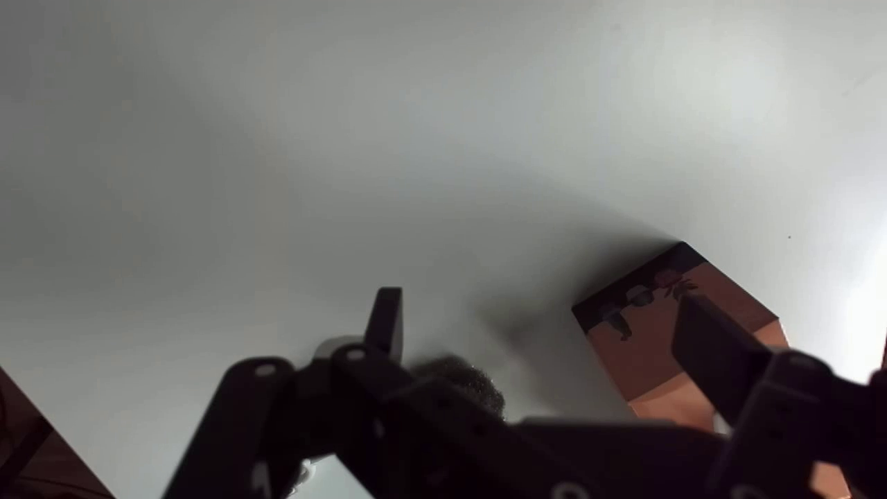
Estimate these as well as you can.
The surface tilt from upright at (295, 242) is 90°.
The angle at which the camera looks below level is 63°.
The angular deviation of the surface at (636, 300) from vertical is 1°.
